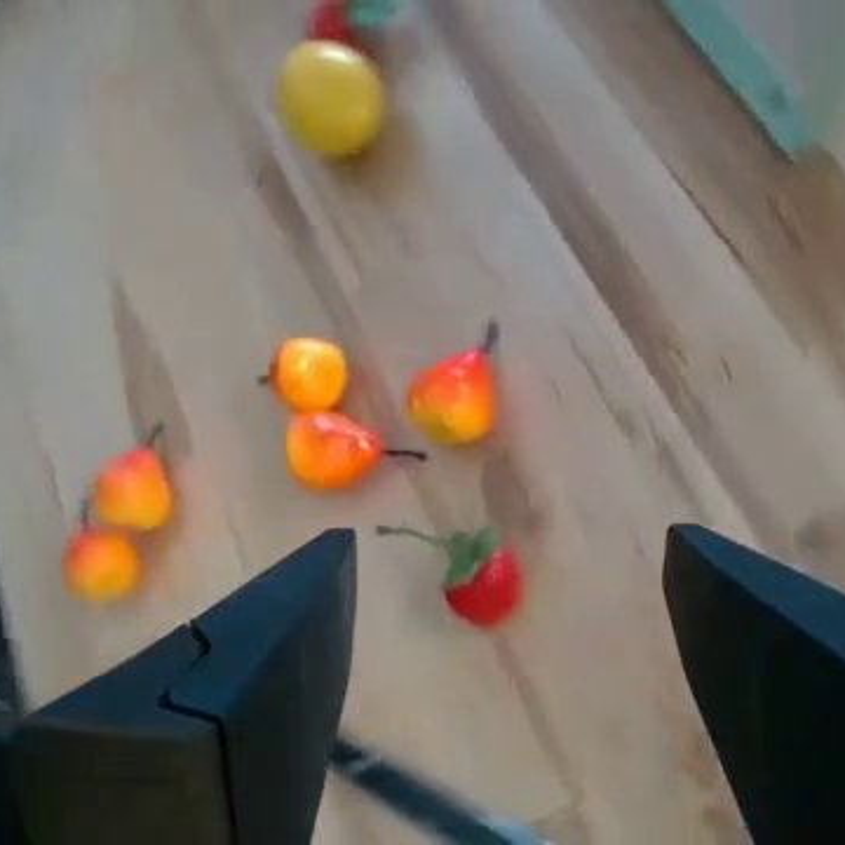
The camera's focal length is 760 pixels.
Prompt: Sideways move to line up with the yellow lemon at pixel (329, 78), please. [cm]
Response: left 6.0 cm

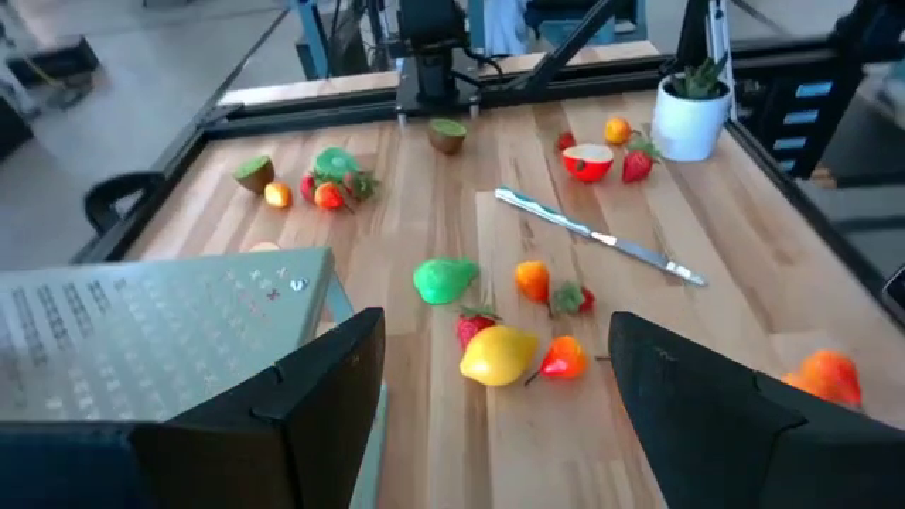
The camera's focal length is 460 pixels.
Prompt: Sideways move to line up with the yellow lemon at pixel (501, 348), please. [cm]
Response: right 2.2 cm

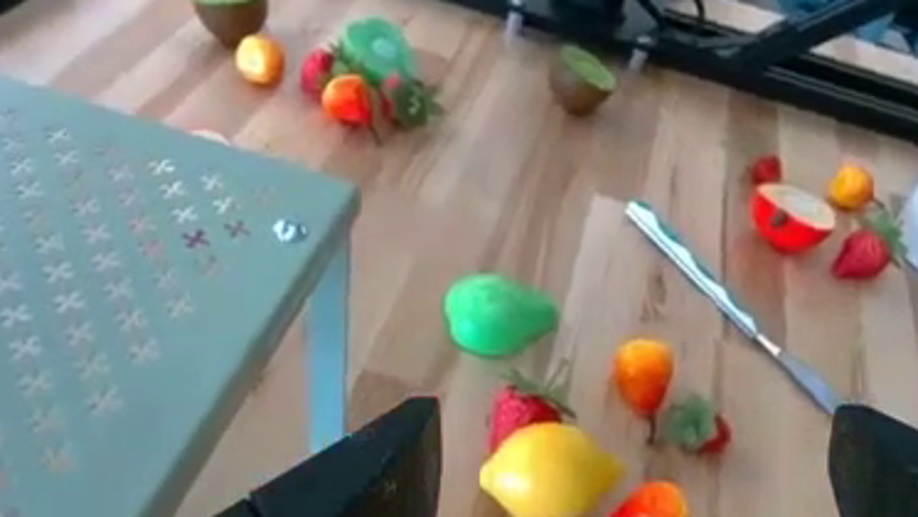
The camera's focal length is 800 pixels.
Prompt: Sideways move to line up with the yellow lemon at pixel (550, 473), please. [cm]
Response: left 1.6 cm

